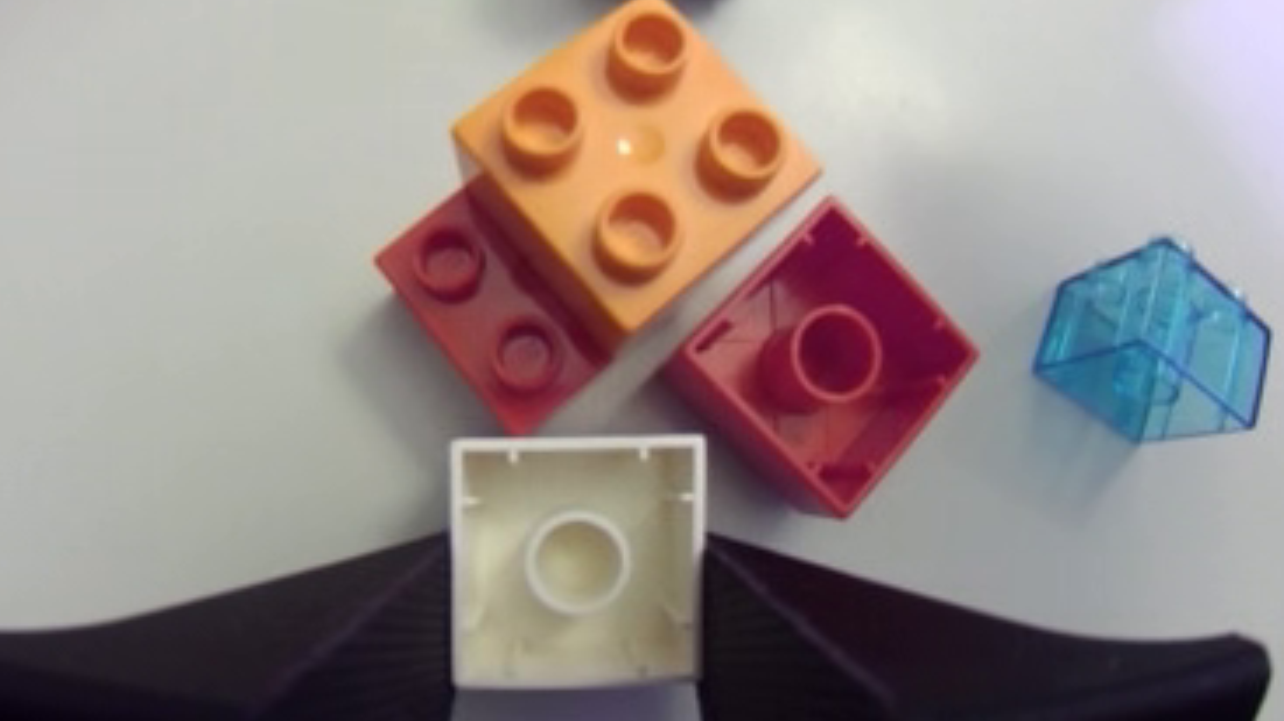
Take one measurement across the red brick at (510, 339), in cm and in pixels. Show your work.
Real size ≈ 3.0 cm
Endpoints: (413, 227), (564, 402)
Size in the image = √((564 − 413)² + (402 − 227)²) = 231 px
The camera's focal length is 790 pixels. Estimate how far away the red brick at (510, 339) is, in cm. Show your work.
Distance = focal length × real size ÷ size in the image = 790 × 3.0 ÷ 231 = 10.3 cm
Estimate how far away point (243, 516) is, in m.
0.115
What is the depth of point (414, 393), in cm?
12.0
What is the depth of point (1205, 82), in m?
0.139
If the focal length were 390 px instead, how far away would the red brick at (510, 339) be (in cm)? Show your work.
Distance = focal length × real size ÷ size in the image = 390 × 3.0 ÷ 231 = 5.1 cm
